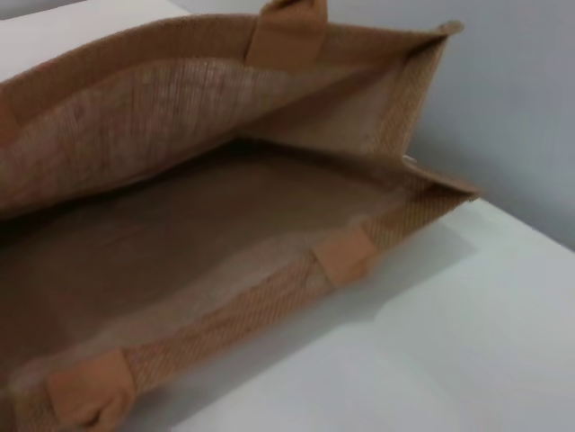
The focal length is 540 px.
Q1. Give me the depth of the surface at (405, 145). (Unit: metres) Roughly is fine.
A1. 0.33 metres.

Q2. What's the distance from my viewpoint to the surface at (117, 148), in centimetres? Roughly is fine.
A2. 34 centimetres.

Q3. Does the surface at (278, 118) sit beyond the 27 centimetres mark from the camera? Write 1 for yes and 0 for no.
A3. 1

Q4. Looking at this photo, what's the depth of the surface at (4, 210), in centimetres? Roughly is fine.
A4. 35 centimetres.

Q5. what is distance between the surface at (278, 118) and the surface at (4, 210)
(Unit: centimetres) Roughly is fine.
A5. 19 centimetres.

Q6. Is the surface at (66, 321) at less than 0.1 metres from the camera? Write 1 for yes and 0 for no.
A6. 0

